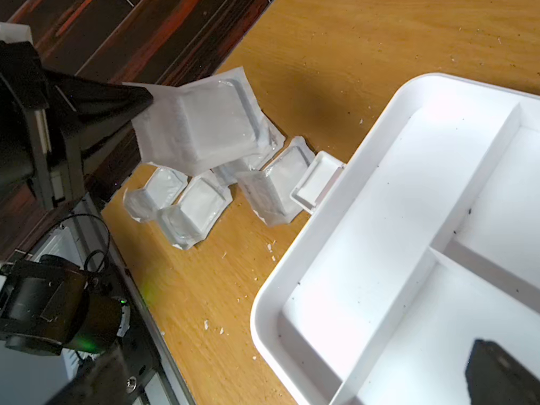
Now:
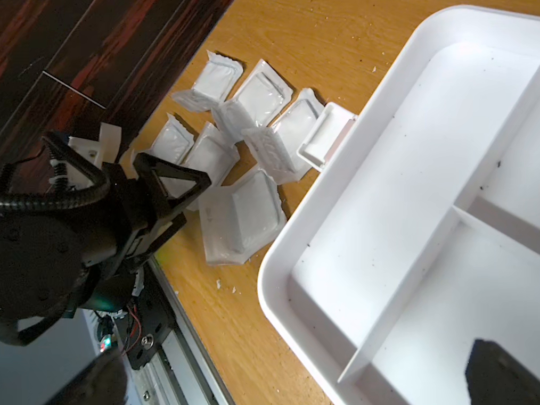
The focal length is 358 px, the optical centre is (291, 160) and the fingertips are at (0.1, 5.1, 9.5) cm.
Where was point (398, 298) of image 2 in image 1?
[381, 333]
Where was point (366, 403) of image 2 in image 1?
out of view
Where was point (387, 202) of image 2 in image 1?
[371, 244]
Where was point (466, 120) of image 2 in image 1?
[441, 172]
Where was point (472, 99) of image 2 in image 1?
[446, 153]
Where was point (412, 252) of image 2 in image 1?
[393, 290]
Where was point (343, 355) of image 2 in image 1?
[330, 388]
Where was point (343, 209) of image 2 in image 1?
[331, 249]
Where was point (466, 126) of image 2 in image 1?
[440, 177]
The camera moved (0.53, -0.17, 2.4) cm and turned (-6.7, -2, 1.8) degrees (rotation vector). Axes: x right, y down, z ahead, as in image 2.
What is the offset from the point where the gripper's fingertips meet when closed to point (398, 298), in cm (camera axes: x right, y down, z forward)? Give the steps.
Same point in image 1: (381, 333)
Lens distortion: small, but non-square pixels can throw off triangulation
Estimated depth: about 18.5 cm
Right of the camera: about 5.5 cm
Down from the camera: about 6.7 cm
From the fingertips = (right, down, depth) - fingertips = (5.5, 6.7, 18.5) - (0.1, 5.1, 9.5) = (5.4, 1.6, 9.0) cm
Between the fingers? no
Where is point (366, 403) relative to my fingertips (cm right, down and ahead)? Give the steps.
Same point in image 1: out of view, so can't triangulate
Estimated depth: about 17.9 cm
Right of the camera: about 3.8 cm
Down from the camera: about 11.4 cm
From the fingertips = (right, down, depth) - fingertips = (3.8, 11.4, 17.9) - (0.1, 5.1, 9.5) = (3.7, 6.3, 8.4) cm
Between the fingers? no
